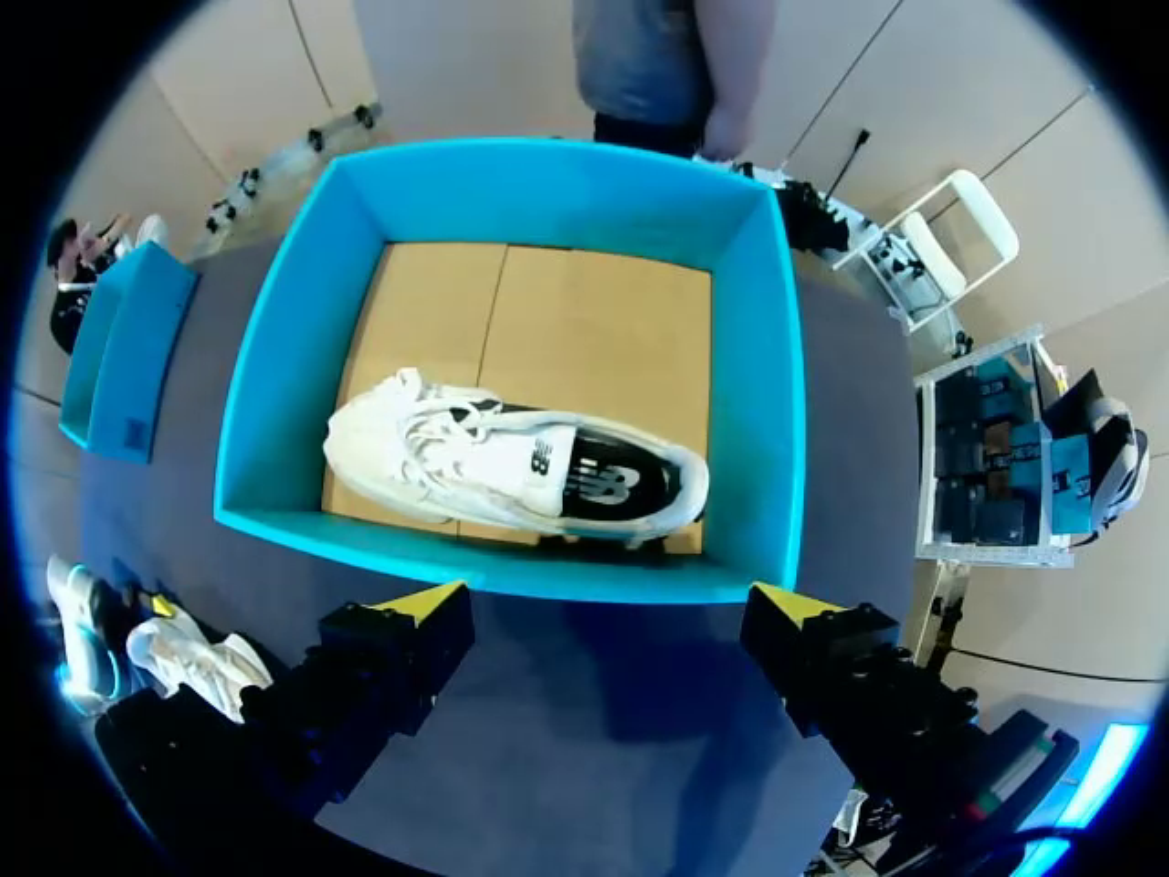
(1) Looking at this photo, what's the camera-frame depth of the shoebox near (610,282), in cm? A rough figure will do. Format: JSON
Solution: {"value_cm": 35}
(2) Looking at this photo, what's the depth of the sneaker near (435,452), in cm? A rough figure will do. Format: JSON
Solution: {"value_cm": 23}
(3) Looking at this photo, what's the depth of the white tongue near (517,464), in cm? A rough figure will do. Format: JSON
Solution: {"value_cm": 22}
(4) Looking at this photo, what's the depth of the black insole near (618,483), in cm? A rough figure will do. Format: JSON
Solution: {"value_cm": 27}
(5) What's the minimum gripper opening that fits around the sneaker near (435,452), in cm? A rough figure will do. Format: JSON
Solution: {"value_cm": 7}
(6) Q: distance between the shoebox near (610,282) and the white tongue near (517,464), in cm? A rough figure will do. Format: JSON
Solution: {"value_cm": 22}
